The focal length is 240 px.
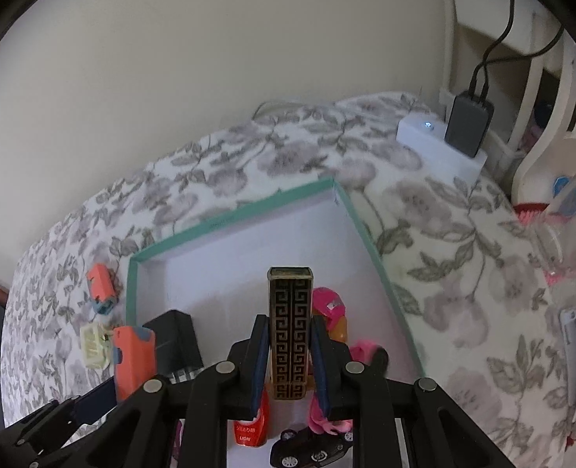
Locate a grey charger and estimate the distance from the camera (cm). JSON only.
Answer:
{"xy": [466, 124], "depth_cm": 17.7}

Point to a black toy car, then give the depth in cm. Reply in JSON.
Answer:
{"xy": [310, 452], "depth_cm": 10.1}

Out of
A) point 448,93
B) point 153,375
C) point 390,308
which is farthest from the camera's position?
point 448,93

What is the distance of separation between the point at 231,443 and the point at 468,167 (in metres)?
0.354

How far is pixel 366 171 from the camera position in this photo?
0.823 feet

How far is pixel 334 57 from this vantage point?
31.4 cm

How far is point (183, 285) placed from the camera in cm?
22.0

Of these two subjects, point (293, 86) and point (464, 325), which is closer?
point (464, 325)

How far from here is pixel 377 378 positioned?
64 millimetres

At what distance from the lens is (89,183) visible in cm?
39.4

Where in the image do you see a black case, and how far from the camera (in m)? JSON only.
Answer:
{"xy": [173, 335], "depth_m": 0.165}

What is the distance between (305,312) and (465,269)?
16.6cm

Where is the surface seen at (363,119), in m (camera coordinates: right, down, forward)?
(0.107, -0.168, 0.309)

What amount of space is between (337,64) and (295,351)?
0.415 m

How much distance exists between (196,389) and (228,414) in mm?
13

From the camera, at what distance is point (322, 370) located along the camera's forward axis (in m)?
0.074

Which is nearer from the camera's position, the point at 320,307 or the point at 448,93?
the point at 320,307

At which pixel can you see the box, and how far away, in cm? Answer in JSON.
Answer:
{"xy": [235, 218], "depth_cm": 22.4}

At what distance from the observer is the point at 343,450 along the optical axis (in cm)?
9.8

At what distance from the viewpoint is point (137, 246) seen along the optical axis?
266 mm

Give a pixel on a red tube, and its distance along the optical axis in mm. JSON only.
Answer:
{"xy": [249, 429], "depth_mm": 122}

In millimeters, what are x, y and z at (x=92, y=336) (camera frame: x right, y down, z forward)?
(-225, 109, 187)
